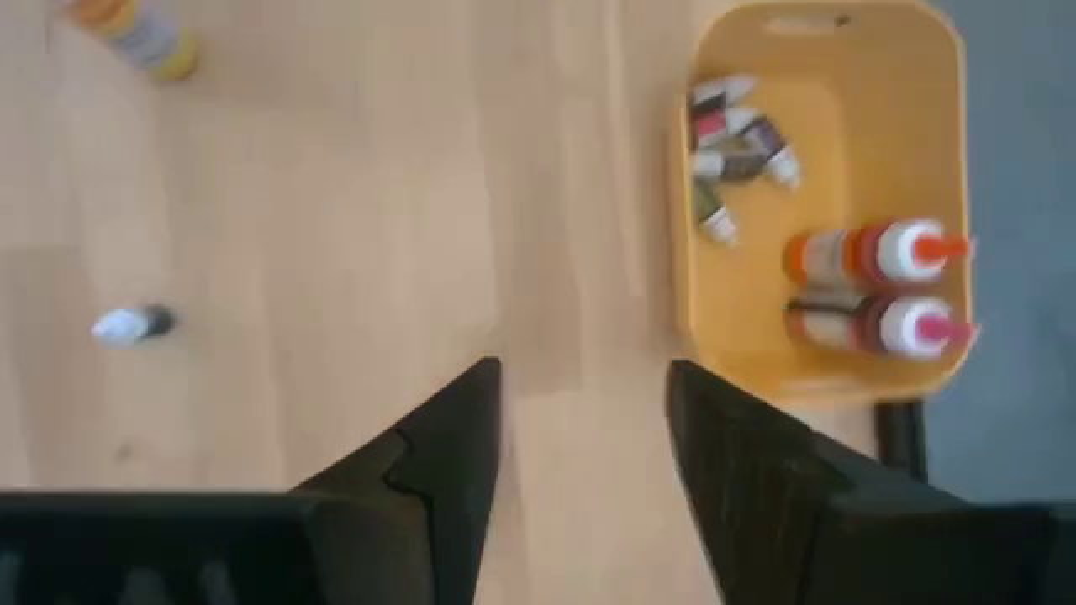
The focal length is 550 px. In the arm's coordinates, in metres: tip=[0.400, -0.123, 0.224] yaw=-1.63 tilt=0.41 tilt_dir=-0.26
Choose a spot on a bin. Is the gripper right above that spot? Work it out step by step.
Bin: pixel (822, 200)
Going straight down, the gripper lands at: (521, 348)
Gap right in the image: about 0.195 m
Gap up in the image: about 0.096 m
Image right, in the arm's axes = (cos(yaw), sin(yaw)) = (cos(-1.63), sin(-1.63)) = (-0.059, -0.998)
Image up, in the arm's axes = (-sin(yaw), cos(yaw)) = (0.998, -0.059)
Move = gap right * image right + gap up * image up = 0.195 * (-0.059, -0.998) + 0.096 * (0.998, -0.059) = (0.084, -0.200) m
Target = tip + move = (0.400, -0.123) + (0.084, -0.200) = (0.484, -0.323) m
Length of the move = sqrt(0.084^2 + (-0.200)^2) = 0.217 m
Lined up (within 0.02 m)? 0.217 >= 0.02, so no
